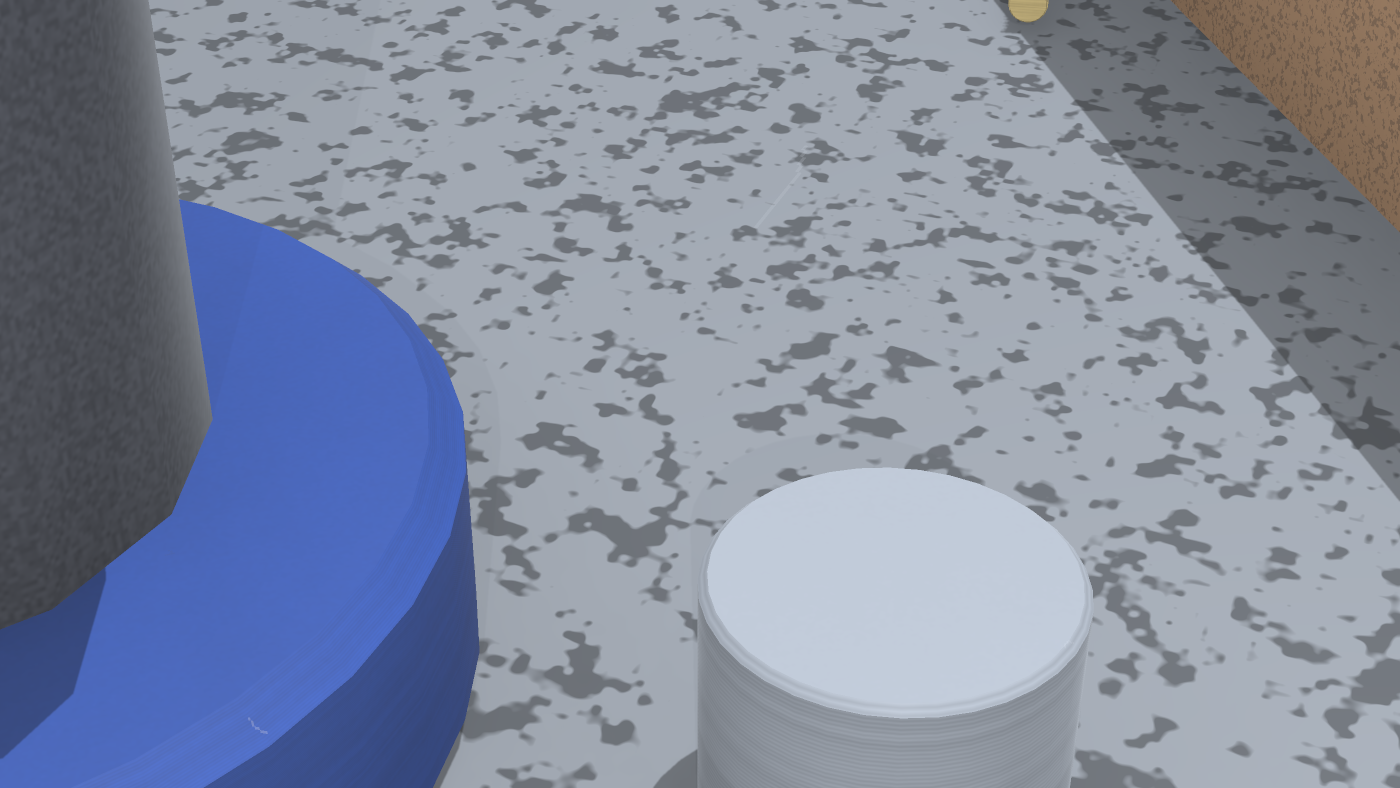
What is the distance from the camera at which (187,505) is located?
0.229 m

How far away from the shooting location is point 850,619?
0.696 ft

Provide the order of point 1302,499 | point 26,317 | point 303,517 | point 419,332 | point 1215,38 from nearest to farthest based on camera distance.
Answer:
point 26,317, point 303,517, point 419,332, point 1302,499, point 1215,38

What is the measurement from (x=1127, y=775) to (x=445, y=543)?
0.084 meters

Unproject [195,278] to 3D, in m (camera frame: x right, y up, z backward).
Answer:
(-0.065, 0.015, -0.270)

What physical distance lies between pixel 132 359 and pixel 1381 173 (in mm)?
226

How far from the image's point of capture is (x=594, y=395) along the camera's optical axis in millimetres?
310

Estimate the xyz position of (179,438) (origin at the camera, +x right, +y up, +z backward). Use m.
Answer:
(-0.057, -0.005, -0.230)

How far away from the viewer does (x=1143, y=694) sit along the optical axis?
0.839ft

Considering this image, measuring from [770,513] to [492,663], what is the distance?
0.168 ft

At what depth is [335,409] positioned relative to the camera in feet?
0.803

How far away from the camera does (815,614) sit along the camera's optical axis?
0.699 ft

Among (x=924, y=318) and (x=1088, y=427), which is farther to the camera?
(x=924, y=318)

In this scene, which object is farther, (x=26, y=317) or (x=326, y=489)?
(x=326, y=489)

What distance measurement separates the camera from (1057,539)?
8.79 inches

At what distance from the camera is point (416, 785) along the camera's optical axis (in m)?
0.232

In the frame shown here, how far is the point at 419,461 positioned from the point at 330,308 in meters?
0.036

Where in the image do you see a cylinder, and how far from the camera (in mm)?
[889,638], 210 mm
